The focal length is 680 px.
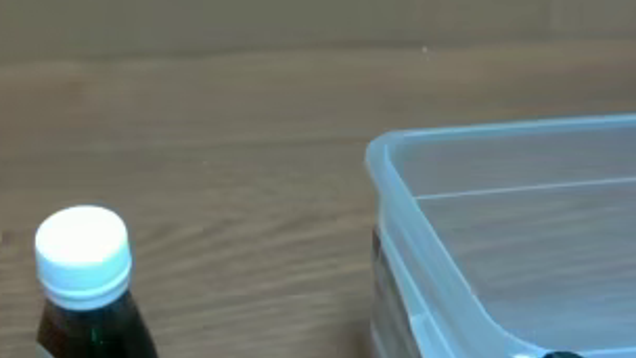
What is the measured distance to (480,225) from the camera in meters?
0.335

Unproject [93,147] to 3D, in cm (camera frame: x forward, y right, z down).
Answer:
(45.8, -15.8, -2.2)

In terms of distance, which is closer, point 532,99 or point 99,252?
point 99,252

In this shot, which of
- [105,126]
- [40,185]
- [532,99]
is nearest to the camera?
[40,185]

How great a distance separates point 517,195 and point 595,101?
0.924 ft

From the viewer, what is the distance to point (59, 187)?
0.414 meters

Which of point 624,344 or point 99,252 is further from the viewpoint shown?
point 624,344

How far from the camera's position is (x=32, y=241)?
0.369m

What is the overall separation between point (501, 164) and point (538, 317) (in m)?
0.090

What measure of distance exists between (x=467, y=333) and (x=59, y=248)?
124 mm

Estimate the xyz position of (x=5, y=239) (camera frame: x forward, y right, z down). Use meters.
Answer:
(0.369, -0.179, 0.035)

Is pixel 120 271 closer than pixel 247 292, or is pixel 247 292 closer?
pixel 120 271

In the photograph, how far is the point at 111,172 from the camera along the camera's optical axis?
0.433m

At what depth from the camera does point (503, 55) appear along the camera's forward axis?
63.9 cm

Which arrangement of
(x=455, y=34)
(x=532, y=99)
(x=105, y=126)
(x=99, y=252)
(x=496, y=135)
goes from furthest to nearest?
1. (x=455, y=34)
2. (x=532, y=99)
3. (x=105, y=126)
4. (x=496, y=135)
5. (x=99, y=252)

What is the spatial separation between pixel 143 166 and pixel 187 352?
165 millimetres

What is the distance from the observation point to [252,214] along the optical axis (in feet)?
1.342

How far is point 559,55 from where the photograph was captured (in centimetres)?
64.7

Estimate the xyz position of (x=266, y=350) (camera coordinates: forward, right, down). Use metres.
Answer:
(0.323, -0.025, 0.080)

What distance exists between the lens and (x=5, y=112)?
19.25 inches

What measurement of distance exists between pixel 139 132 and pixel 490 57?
0.329 m

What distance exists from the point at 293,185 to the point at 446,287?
0.219 meters

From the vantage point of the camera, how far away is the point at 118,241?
0.208 m
